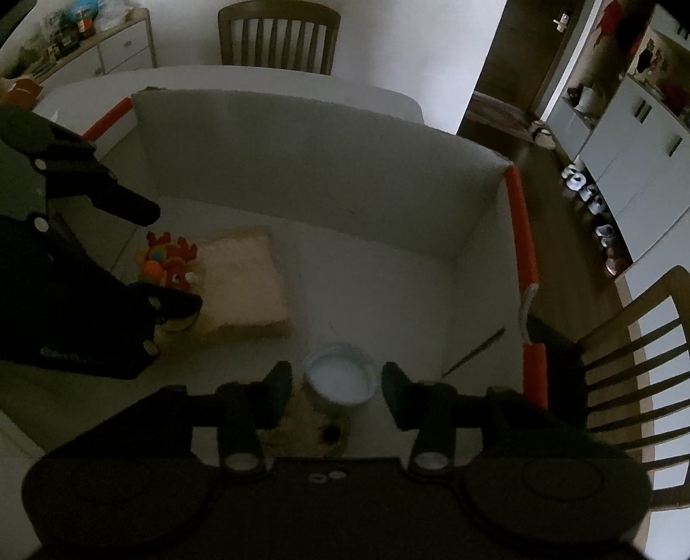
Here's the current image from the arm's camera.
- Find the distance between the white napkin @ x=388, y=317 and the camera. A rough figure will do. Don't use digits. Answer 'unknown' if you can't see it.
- unknown
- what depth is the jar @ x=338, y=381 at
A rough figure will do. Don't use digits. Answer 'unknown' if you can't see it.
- one hundred forty-nine millimetres
